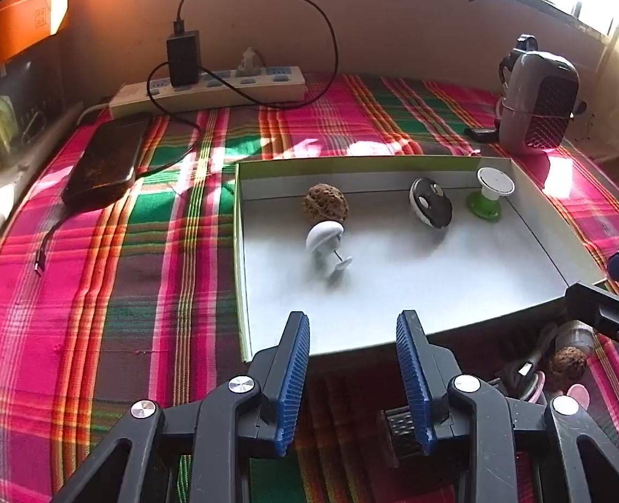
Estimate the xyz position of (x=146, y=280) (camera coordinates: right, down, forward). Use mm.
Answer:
(-108, 20, 201)

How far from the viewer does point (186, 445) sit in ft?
0.23

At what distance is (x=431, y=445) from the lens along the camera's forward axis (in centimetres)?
6.3

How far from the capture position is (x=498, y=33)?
1.386 feet

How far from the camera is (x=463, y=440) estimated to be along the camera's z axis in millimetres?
62

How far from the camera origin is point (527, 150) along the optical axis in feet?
1.05

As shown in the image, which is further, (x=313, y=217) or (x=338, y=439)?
(x=313, y=217)

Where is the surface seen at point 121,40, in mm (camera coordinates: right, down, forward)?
(-303, -313, 376)

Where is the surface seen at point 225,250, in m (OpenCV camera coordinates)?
(-0.056, 0.000, 0.219)

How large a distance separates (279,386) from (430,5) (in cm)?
55.8

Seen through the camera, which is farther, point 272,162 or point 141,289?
point 272,162

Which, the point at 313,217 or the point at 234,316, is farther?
the point at 313,217

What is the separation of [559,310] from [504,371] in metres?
0.07

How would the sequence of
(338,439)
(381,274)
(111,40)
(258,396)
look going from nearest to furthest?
(258,396) → (338,439) → (381,274) → (111,40)

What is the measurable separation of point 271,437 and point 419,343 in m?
0.05

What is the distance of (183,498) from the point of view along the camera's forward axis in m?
0.11

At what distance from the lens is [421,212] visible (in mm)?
226

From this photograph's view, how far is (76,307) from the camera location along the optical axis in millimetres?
181

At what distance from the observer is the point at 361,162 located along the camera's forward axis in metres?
0.24

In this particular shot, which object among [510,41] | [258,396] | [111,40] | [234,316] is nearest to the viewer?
[258,396]

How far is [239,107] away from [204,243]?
227 millimetres

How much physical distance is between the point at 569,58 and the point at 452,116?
41.2 cm
